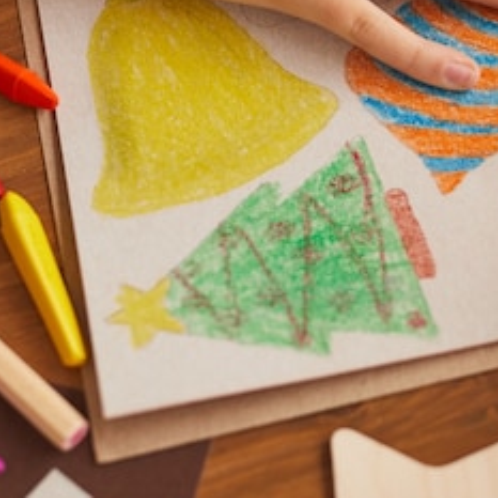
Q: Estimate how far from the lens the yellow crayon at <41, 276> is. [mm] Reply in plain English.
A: The yellow crayon at <41, 276> has a depth from the camera of 621 mm.
